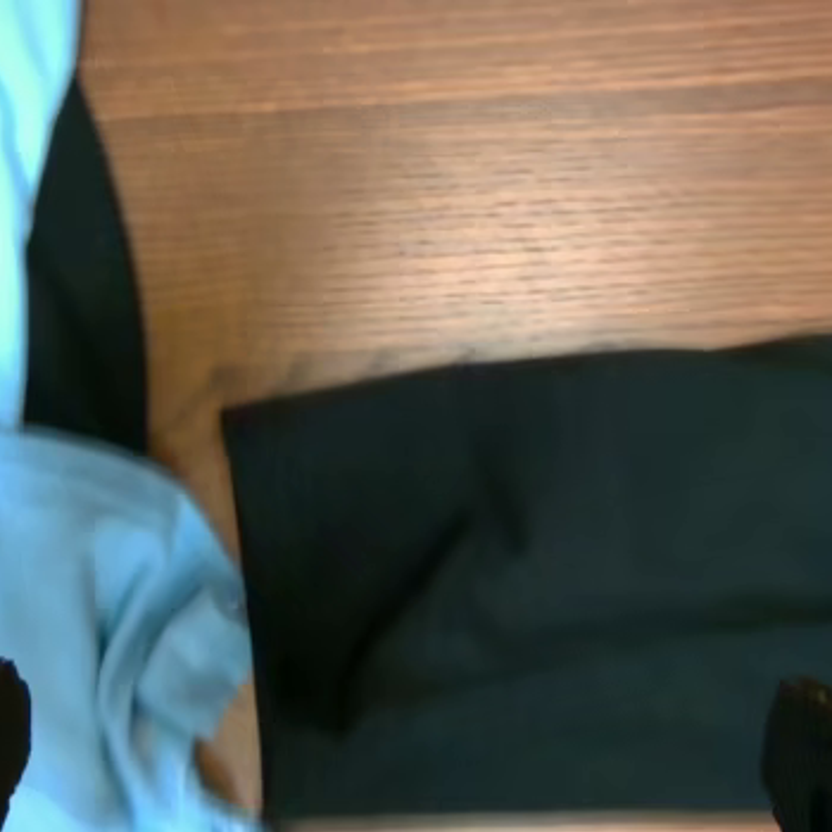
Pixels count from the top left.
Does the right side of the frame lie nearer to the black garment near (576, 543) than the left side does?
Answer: yes
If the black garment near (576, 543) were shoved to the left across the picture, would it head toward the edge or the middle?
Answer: the middle
